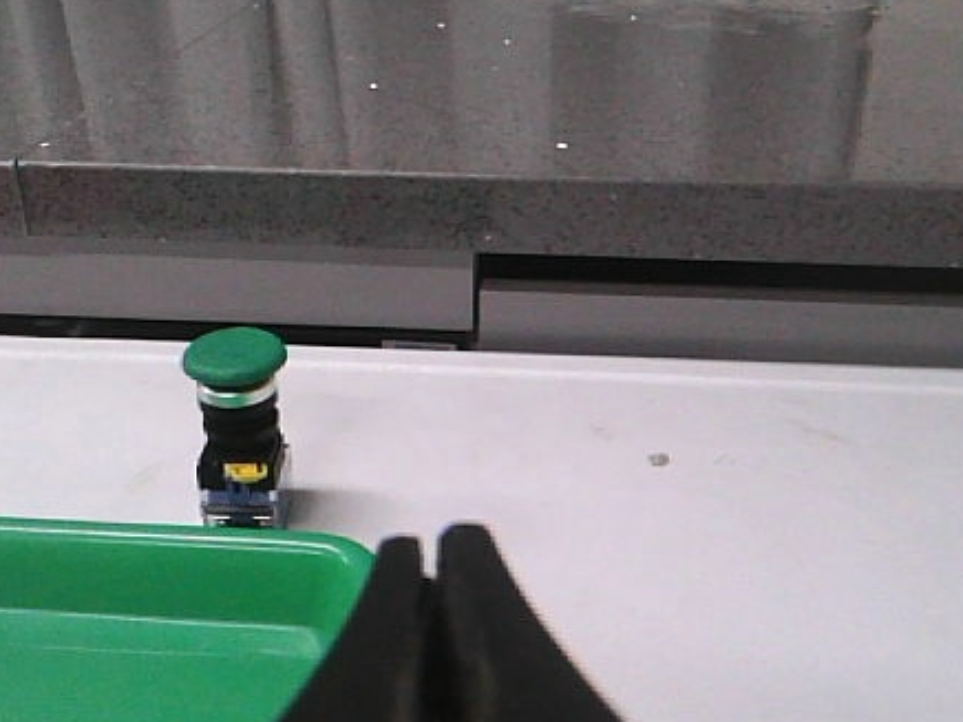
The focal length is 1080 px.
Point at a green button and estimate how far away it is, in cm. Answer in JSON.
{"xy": [226, 358], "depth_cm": 39.6}
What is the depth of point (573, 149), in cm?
54.5
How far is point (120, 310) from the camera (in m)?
0.58
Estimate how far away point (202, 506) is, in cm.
41.0
